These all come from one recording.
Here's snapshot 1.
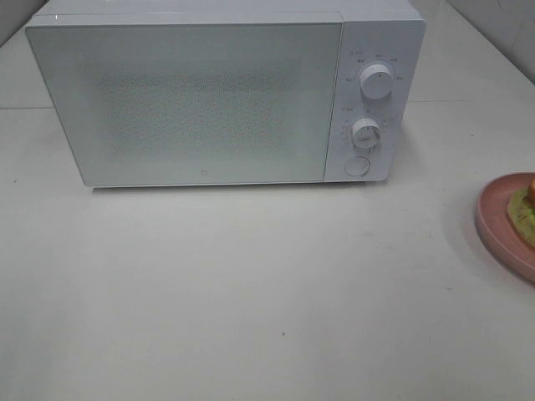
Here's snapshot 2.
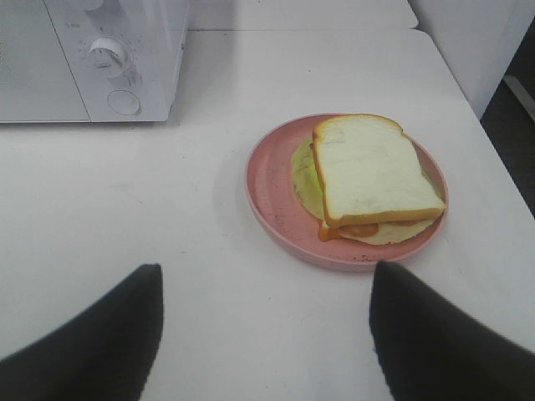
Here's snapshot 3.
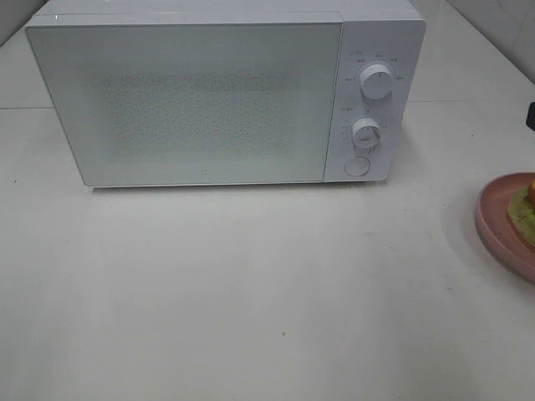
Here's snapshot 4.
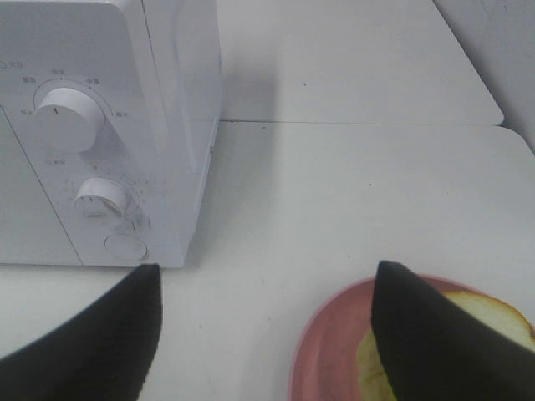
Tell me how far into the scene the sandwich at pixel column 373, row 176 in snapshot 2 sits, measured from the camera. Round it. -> It's roughly 0.41 m from the lens.
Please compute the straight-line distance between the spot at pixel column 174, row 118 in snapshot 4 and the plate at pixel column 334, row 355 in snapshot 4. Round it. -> Around 0.23 m, point to point.
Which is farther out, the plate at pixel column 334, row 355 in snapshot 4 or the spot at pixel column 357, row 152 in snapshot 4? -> Looks like the spot at pixel column 357, row 152 in snapshot 4.
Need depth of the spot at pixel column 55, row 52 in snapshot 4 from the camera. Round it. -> 0.24 m from the camera.
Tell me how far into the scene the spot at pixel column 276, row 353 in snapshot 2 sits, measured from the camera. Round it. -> 0.35 m.
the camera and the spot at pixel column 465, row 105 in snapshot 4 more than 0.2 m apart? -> Yes.
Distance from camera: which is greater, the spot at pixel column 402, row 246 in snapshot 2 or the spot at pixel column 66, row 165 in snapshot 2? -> The spot at pixel column 66, row 165 in snapshot 2 is the more distant one.
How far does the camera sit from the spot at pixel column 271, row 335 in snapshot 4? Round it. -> 0.35 m or so.
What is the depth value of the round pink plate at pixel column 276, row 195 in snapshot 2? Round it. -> Roughly 0.46 m from the viewpoint.
